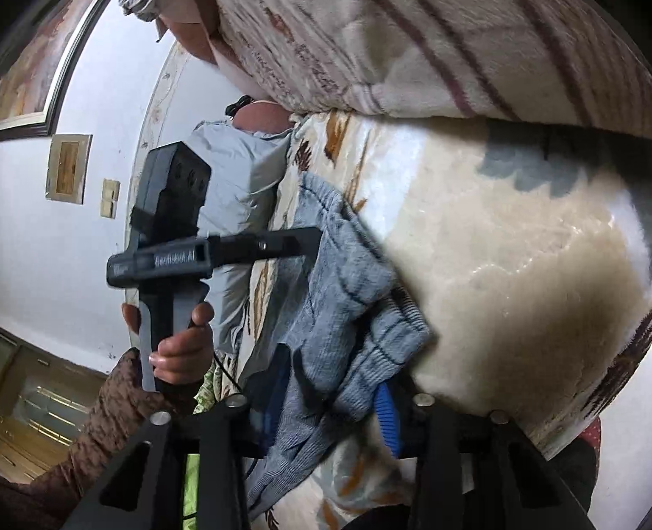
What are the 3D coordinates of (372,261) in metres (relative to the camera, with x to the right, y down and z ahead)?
(0.018, -0.001, 0.102)

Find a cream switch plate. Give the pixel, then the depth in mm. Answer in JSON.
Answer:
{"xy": [110, 197], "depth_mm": 800}

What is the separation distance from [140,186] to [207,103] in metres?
0.877

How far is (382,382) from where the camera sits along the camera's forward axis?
0.309 ft

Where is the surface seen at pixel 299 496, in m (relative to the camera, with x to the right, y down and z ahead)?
(-0.023, 0.196, 0.157)

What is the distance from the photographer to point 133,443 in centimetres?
4.7

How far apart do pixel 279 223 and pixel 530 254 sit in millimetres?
440

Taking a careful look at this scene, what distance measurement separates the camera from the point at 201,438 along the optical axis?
5.7 cm

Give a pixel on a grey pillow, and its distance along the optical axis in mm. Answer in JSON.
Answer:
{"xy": [241, 174], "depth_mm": 550}

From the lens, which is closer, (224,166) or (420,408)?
(420,408)

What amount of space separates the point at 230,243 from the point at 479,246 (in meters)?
0.126

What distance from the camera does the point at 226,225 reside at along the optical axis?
597mm

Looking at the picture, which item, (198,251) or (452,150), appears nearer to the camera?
(452,150)

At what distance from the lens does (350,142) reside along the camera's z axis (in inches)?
8.05

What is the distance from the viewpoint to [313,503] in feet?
0.454

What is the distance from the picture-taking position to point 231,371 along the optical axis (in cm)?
72.1

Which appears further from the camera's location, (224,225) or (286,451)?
(224,225)

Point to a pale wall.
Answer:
(46, 263)

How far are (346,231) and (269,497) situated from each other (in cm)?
27.0

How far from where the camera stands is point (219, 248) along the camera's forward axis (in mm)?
138
